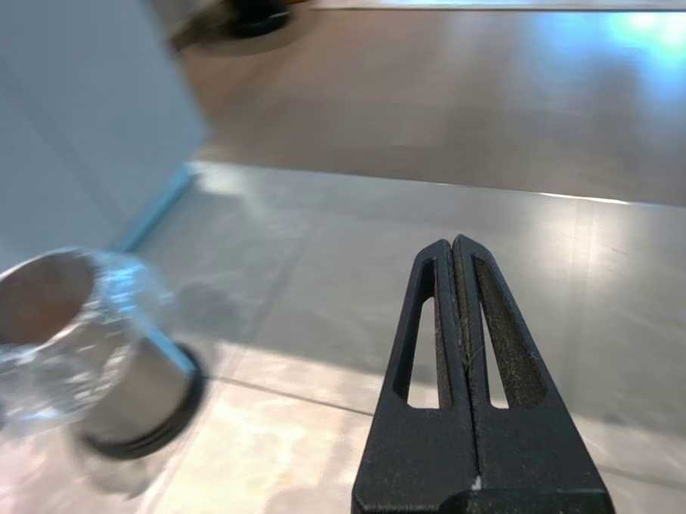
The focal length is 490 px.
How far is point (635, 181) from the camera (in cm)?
108.6
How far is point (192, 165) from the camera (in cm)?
131.2
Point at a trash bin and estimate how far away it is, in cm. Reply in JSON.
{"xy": [66, 350], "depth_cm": 60.9}
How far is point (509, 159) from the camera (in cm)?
118.1
